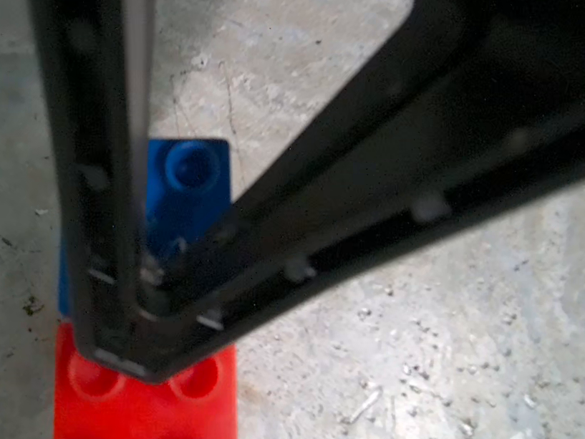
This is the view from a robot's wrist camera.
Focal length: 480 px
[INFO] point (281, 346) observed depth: 14 cm.
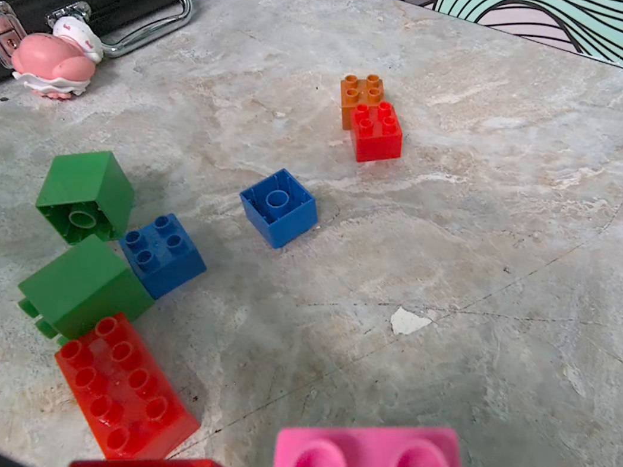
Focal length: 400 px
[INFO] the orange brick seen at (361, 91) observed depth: 31 cm.
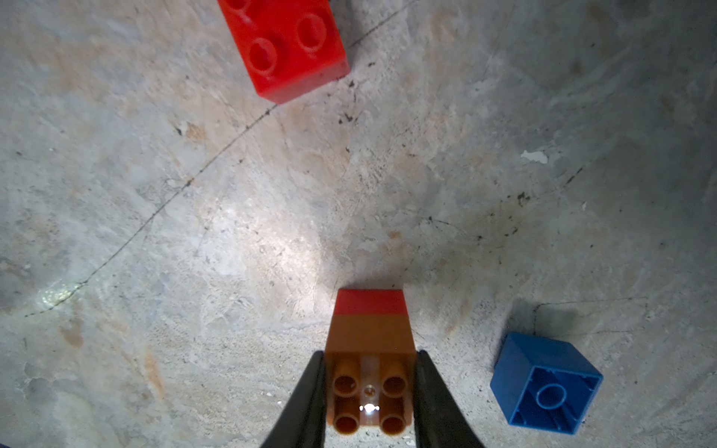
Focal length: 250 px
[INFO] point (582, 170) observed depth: 10 cm.
